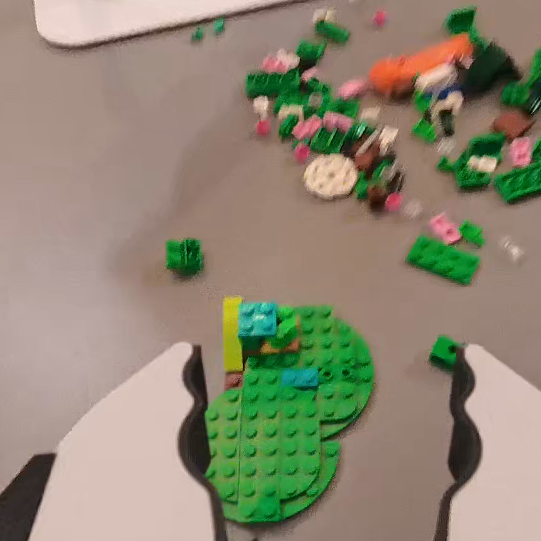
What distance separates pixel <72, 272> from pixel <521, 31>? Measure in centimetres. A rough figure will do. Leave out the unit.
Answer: 31
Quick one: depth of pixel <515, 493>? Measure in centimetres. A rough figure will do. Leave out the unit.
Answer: 7
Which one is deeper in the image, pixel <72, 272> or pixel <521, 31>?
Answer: pixel <521, 31>
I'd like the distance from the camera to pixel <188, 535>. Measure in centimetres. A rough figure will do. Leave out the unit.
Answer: 7
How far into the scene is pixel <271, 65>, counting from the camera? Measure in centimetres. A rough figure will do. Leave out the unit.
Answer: 35
